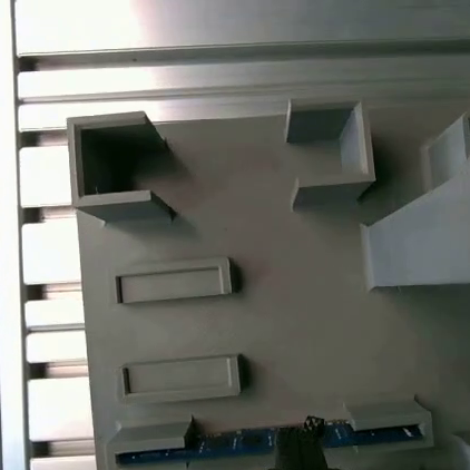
The real width of the grey block at (x=186, y=379) is roughly 2 centimeters.
The estimated length of the grey block at (x=186, y=379) is 6 centimeters.
